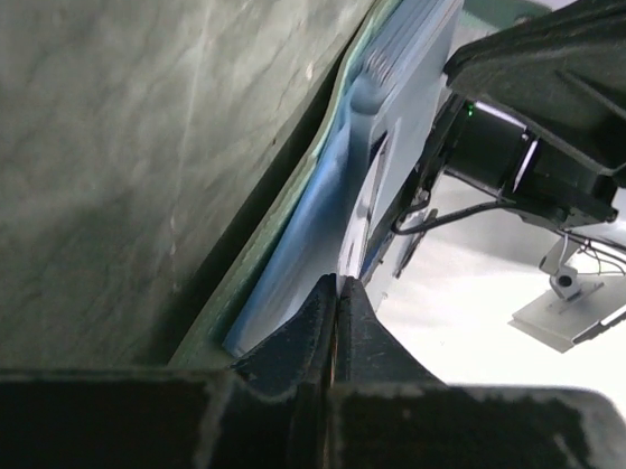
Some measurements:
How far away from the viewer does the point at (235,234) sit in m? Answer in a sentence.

Relative to the camera, the point at (235,234) sits at a depth of 0.114 meters.

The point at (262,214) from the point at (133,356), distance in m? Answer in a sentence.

The segment joining the point at (262,214) and the point at (133,356) has a length of 0.045 meters.

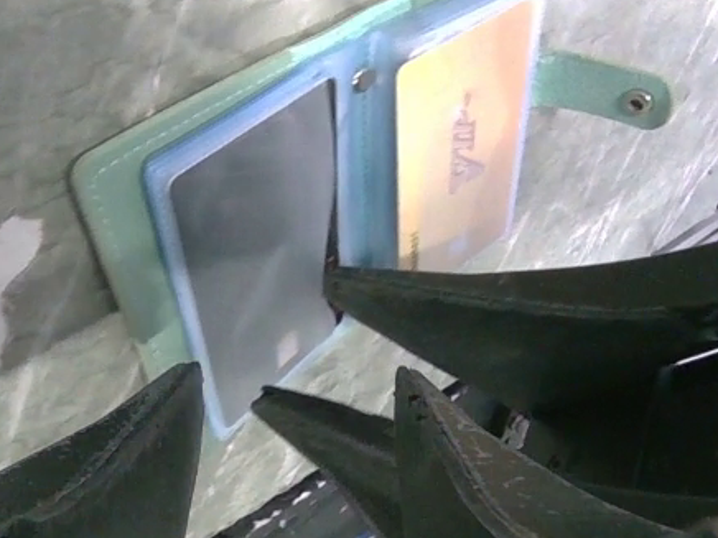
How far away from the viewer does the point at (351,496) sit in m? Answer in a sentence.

Relative to the camera, the point at (351,496) sits at a depth of 0.183 meters.

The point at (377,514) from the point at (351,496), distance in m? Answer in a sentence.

The segment joining the point at (377,514) and the point at (351,496) has a length of 0.008 meters.

